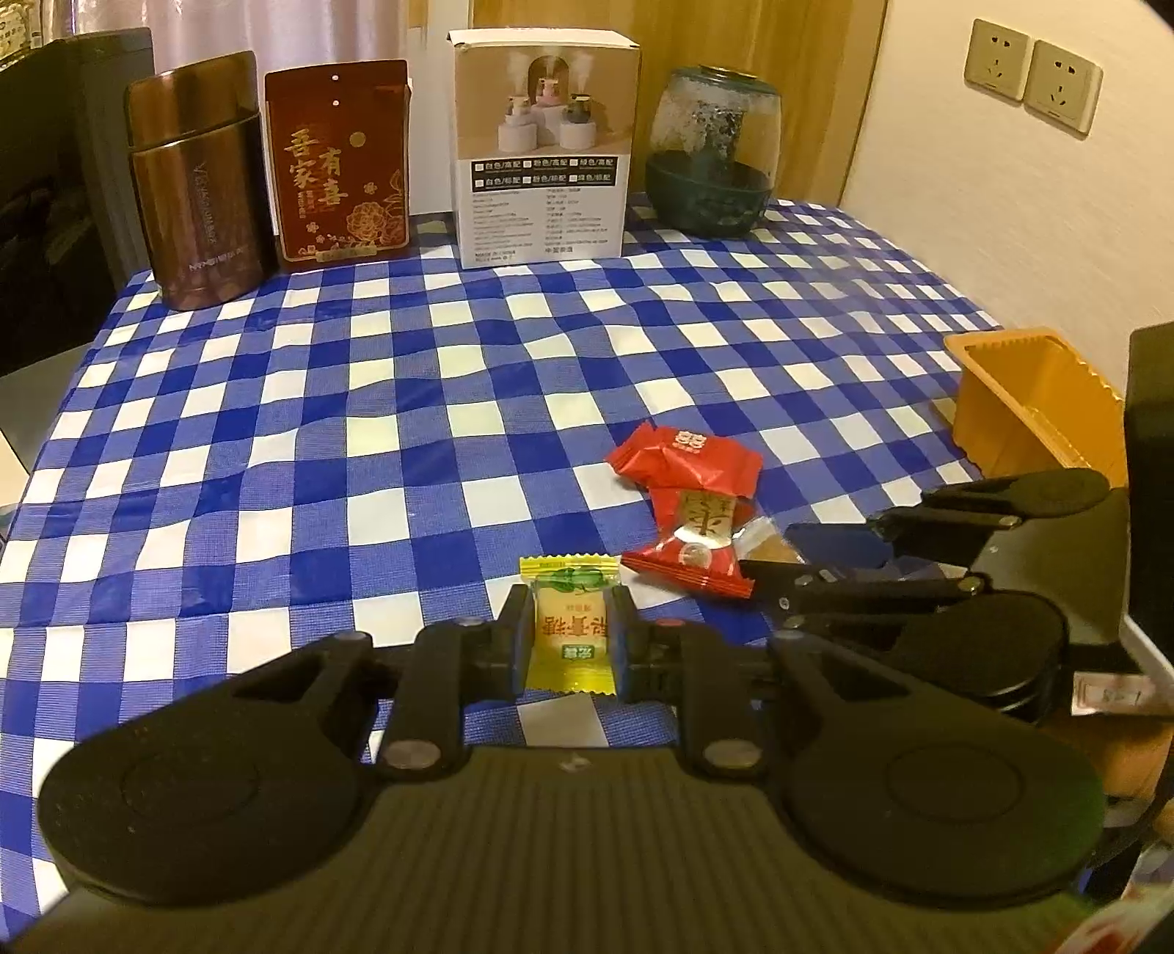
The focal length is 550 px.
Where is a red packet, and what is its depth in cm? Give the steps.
Location: (658, 455)
Endpoints: (617, 448), (757, 477)
Apparent size = sqrt((757 - 617)^2 + (477 - 448)^2) = 143 px
Real size: about 6.9 cm
Depth = focal length * real size / apparent size = 550 * 6.9 / 143 = 26.5 cm
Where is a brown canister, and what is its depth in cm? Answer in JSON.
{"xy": [193, 120], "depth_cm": 26.4}
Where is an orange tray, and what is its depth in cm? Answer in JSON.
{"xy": [1037, 389], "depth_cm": 34.4}
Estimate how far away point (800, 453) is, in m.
0.288
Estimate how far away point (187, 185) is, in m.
0.288
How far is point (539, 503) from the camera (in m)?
0.253
